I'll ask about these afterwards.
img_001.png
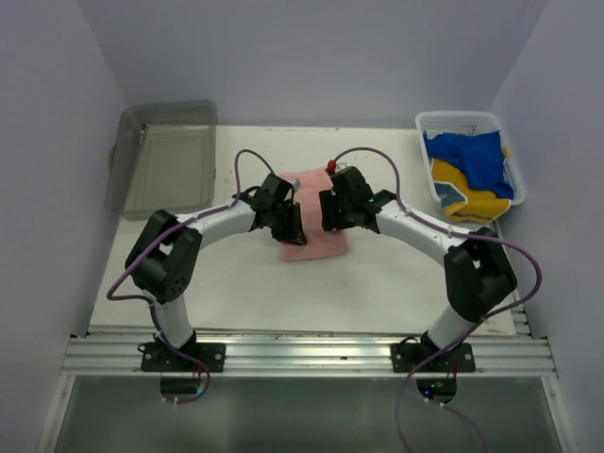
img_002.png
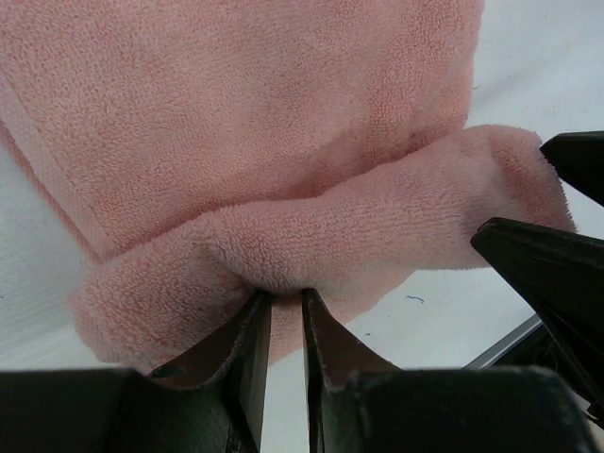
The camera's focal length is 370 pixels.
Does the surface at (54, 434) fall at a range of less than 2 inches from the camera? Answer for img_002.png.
yes
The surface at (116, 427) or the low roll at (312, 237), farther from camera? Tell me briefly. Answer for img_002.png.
Probably the low roll at (312, 237).
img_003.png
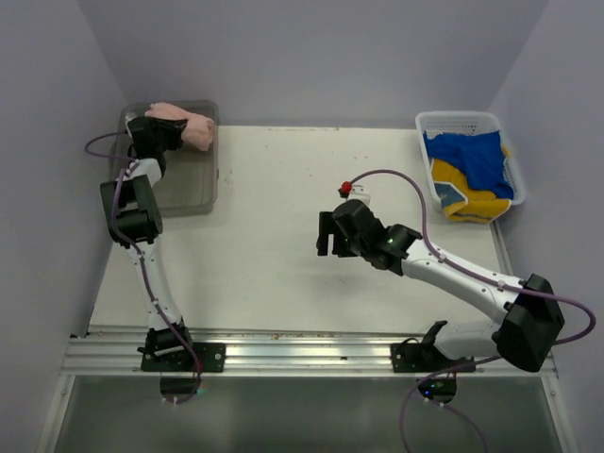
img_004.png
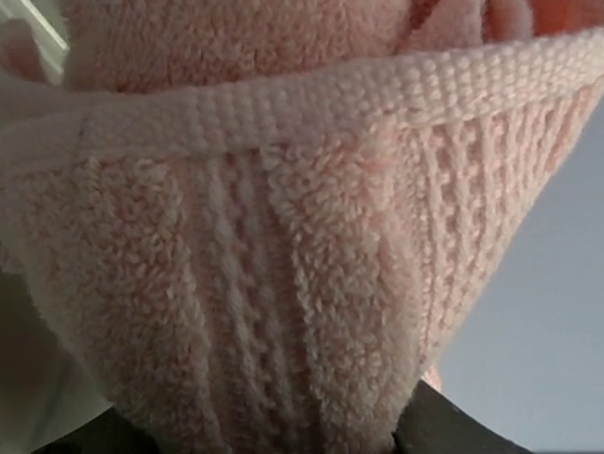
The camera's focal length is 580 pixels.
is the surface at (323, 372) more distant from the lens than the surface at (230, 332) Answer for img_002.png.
no
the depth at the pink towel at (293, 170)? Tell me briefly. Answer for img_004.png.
Depth: 2.3 inches.
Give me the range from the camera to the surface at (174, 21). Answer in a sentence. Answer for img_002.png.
The camera is 4.1 inches from the surface at (174, 21).
